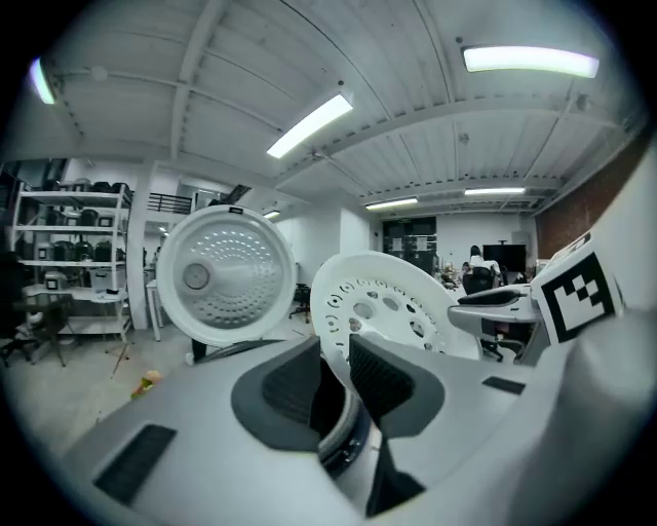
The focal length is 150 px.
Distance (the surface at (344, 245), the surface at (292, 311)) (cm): 190
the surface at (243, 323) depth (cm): 28
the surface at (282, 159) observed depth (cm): 237
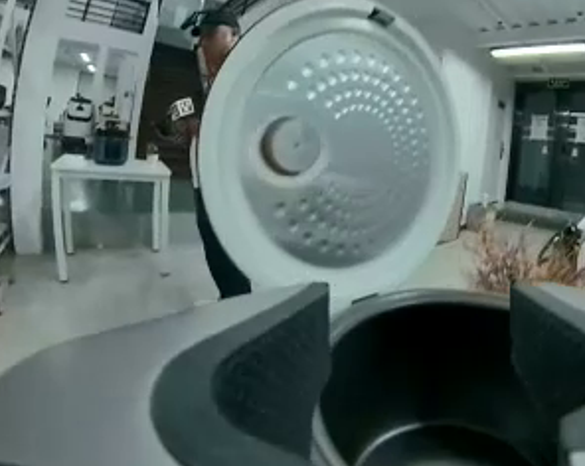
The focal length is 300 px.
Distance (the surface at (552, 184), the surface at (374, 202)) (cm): 517
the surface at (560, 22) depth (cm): 184
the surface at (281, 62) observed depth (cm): 20
